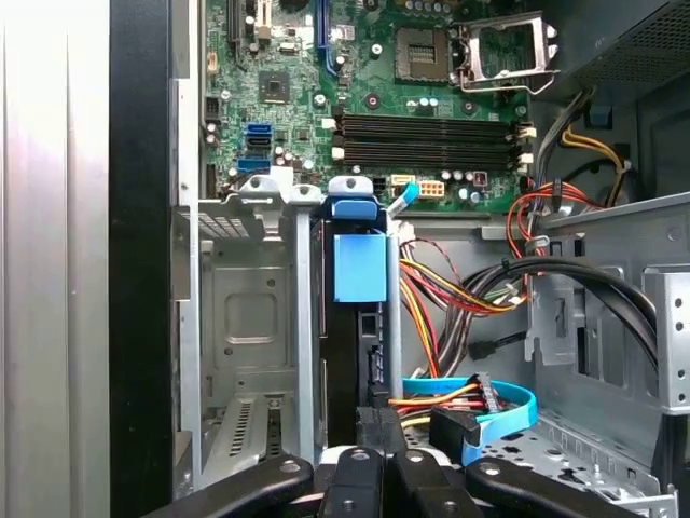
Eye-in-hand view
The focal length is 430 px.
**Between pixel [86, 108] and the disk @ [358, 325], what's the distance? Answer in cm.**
26.6 cm

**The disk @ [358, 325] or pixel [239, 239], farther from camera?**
Pixel [239, 239]

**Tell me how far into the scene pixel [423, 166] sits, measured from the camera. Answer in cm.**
31.2 cm

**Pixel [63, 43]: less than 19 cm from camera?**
Nope

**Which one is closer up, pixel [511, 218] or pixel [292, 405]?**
Pixel [292, 405]

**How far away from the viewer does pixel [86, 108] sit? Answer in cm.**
29.9 cm

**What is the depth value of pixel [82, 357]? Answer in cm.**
29.3 cm

